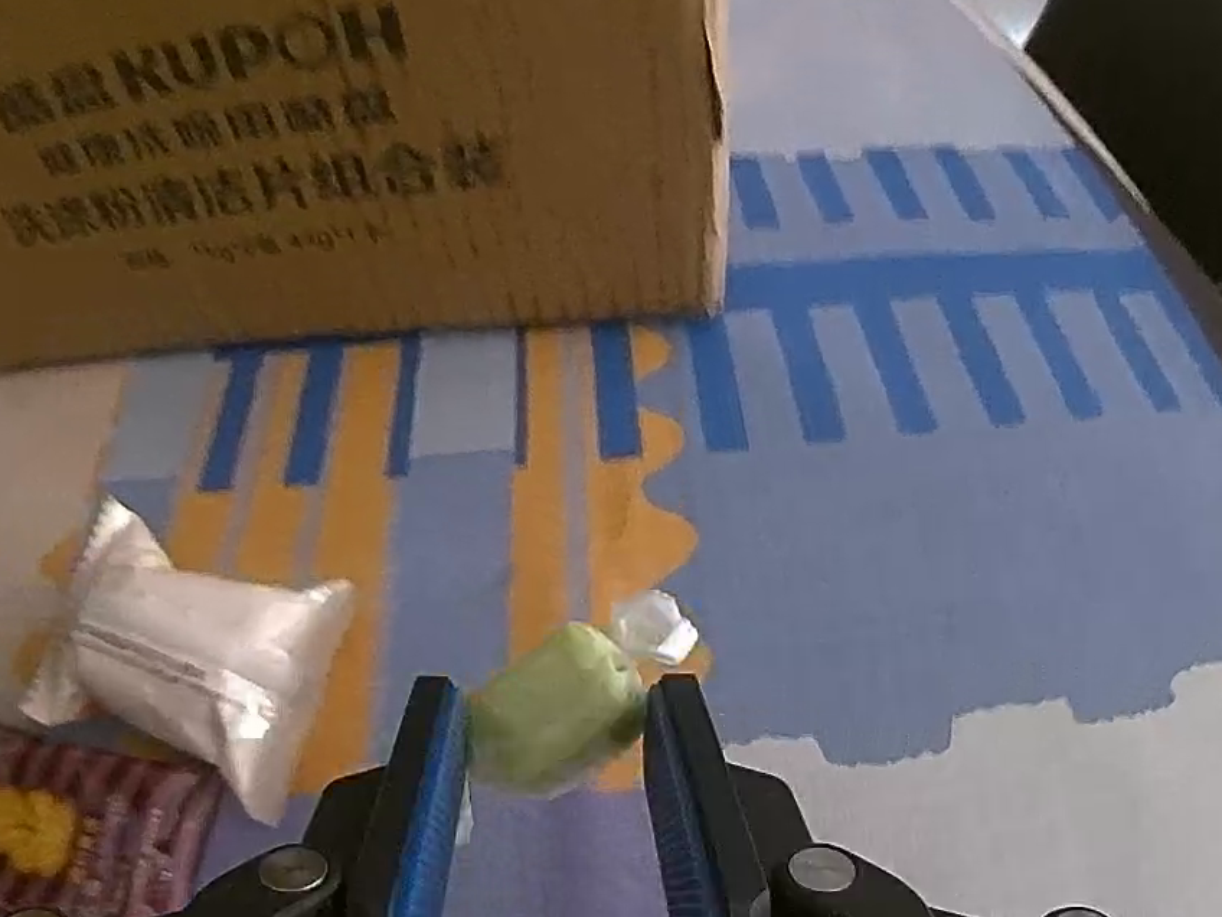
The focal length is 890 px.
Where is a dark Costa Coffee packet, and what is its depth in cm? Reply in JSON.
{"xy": [52, 826], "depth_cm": 14.9}
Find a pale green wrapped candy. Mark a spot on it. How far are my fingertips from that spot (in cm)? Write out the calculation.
Where the fingertips would meet: pixel (561, 707), depth ≈ 12.9 cm
Pale green wrapped candy: pixel (559, 721), depth ≈ 11.5 cm
Forward = object depth - fingertip depth = 11.5 - 12.9 = -1.4 cm
Right of the fingertips ≈ 0.0 cm
Down from the fingertips ≈ -0.2 cm
Total distance = sqrt(forward^2 + right^2 + down^2) = sqrt((-1.4)^2 + 0.0^2 + (-0.2)^2) = 1.4 cm
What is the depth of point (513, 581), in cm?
18.6
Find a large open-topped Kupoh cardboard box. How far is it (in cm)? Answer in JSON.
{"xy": [311, 48], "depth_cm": 16.2}
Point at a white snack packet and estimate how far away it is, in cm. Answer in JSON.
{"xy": [203, 646], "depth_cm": 15.5}
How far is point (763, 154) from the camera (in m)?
0.271
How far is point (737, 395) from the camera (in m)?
0.209
